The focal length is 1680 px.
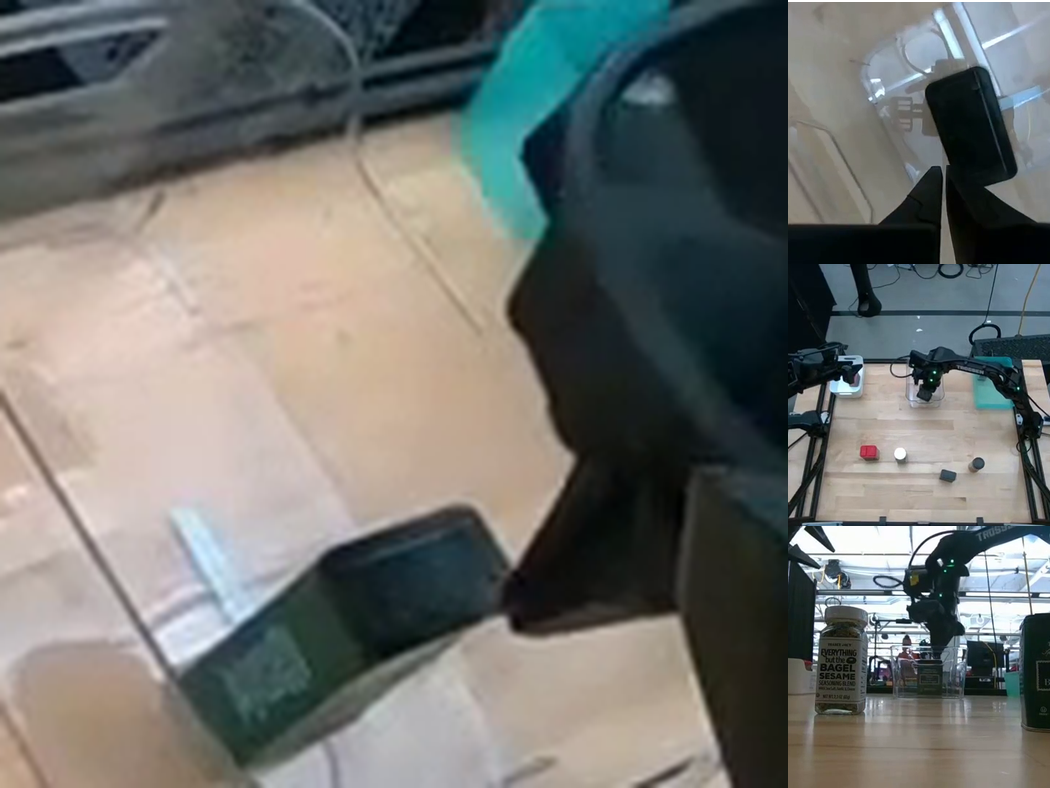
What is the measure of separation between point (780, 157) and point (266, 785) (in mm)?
266

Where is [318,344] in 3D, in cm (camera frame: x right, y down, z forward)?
(-2.8, -1.8, 59.9)

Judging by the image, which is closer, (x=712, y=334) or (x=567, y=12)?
(x=712, y=334)

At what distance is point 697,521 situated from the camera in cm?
11.0

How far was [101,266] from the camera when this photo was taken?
55.7 cm

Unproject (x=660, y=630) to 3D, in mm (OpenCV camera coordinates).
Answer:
(89, 81, 620)

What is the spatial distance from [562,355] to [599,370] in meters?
0.011

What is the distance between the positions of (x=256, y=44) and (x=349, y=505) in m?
0.154

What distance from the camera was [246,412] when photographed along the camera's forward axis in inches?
22.07

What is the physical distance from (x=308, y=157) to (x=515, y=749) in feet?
0.774

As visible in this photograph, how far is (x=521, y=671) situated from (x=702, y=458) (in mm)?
262

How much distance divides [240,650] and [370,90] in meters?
0.286

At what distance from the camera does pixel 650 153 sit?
0.364 m

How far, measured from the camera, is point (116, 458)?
518 mm

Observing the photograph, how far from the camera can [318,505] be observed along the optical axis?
55.6 centimetres

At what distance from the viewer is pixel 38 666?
0.464 meters

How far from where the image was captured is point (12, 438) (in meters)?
0.500

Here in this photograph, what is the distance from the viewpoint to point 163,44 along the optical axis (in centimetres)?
49.3

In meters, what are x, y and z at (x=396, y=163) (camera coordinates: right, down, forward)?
(-0.001, -0.092, 0.677)
